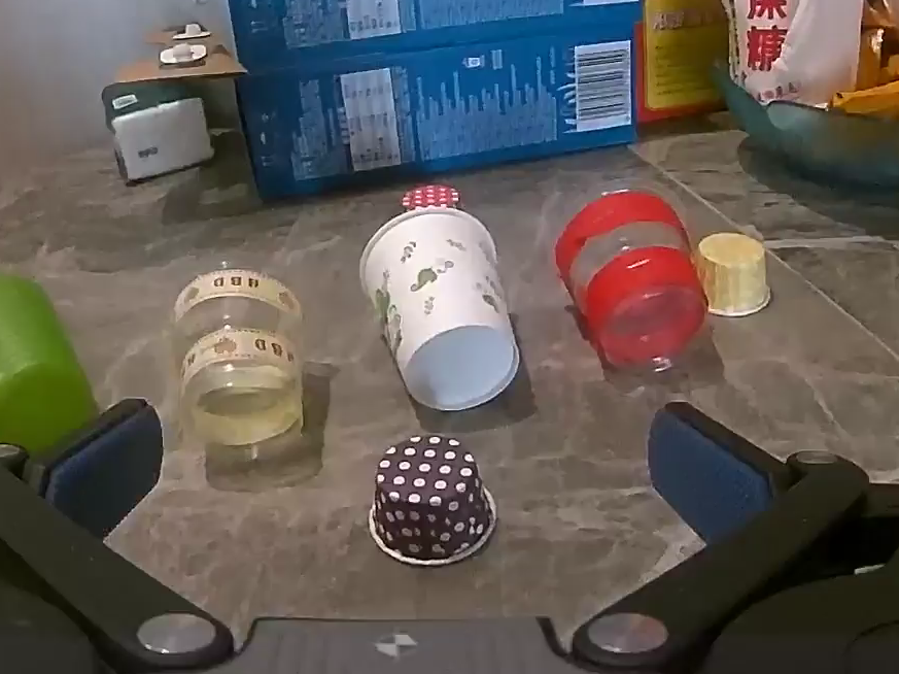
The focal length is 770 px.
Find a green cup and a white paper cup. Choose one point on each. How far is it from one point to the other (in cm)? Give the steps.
Green cup: at (1, 340), depth ~ 32.8 cm
White paper cup: at (429, 279), depth ~ 34.3 cm
Gap in the image plane ~ 20.6 cm
Depth gap = 34.3 - 32.8 = 1.5 cm
Total distance = sqrt(gap in the image plane**2 + depth gap**2) = sqrt(20.6**2 + 1.5**2) = 20.7 cm
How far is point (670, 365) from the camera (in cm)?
35.2
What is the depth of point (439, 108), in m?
0.572
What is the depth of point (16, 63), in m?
0.727
